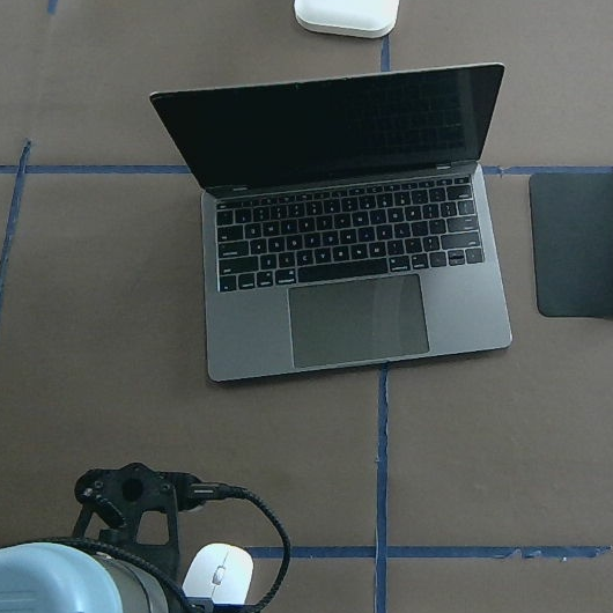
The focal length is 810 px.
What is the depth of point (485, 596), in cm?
74.2
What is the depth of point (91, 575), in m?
0.40
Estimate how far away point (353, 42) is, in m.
0.95
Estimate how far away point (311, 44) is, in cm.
95.6
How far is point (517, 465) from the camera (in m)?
0.79
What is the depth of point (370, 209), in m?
0.87
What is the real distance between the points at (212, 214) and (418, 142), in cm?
23.8
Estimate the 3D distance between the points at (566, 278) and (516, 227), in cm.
7.6
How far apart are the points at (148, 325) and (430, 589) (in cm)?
38.1
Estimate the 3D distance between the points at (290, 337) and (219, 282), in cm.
9.8
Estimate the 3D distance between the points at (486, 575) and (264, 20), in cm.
66.9
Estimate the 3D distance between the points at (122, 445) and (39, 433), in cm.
8.2
